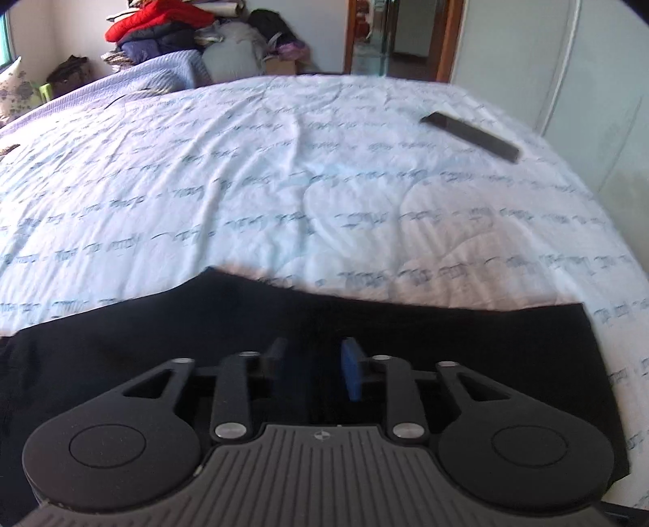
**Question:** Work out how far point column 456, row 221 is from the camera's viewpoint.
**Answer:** 10.2 inches

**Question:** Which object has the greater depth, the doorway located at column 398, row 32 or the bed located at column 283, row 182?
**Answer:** the doorway

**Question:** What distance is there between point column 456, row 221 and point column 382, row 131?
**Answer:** 7.3 inches

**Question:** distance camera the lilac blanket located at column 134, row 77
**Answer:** 30.4 inches

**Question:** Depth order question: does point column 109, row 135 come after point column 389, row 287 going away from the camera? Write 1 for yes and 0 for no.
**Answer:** 1

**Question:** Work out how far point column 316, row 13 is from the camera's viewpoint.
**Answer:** 66.7 inches

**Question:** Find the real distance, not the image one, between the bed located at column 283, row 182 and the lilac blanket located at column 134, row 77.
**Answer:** 39.9 inches

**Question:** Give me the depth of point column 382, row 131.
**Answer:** 14.6 inches

